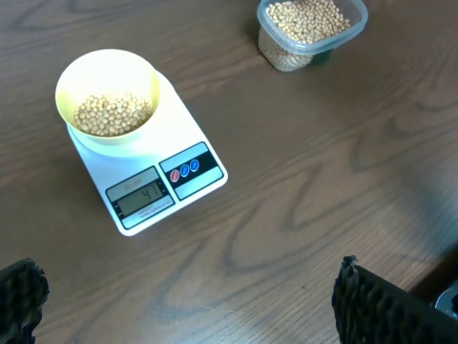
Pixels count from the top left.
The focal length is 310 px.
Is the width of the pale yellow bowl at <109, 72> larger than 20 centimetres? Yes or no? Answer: no
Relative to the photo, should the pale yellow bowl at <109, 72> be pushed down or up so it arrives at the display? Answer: down
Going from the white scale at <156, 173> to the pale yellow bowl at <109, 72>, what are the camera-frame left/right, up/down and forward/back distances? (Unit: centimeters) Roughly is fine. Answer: 6 centimetres to the left, then 13 centimetres up, then 0 centimetres forward
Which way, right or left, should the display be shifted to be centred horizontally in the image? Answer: right
